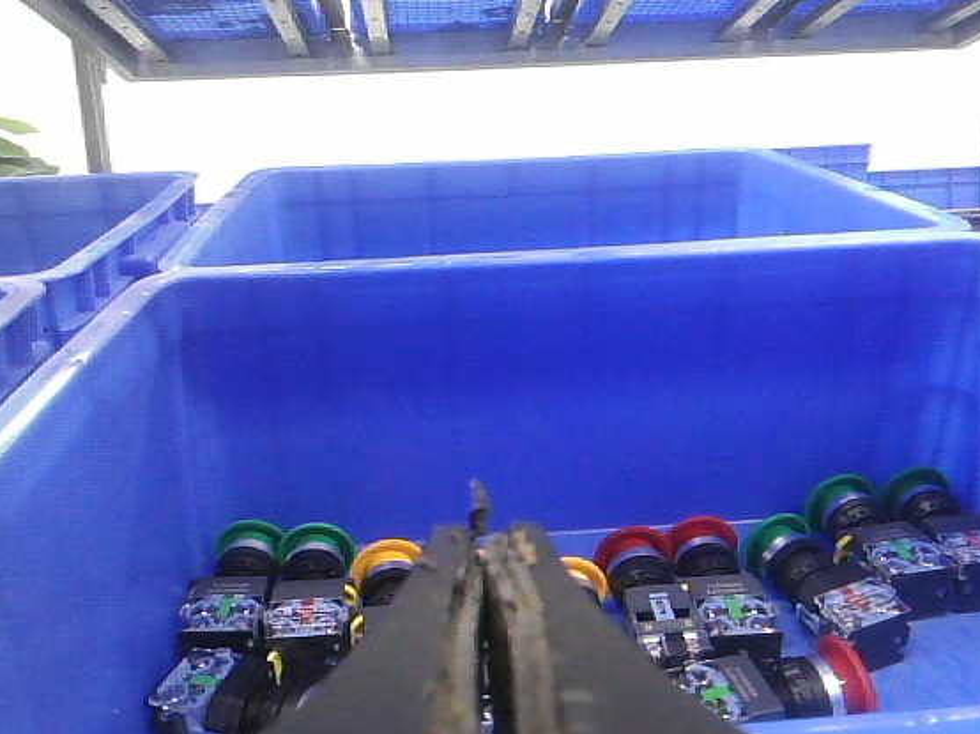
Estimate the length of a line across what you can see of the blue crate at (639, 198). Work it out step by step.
Real size ≈ 42.3 cm
Opposite edges: (200, 219), (874, 191)
Apparent size = √((874 - 200)² + (219 - 191)²) = 675 px
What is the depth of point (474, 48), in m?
1.965
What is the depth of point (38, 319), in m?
0.406
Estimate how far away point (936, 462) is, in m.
0.470
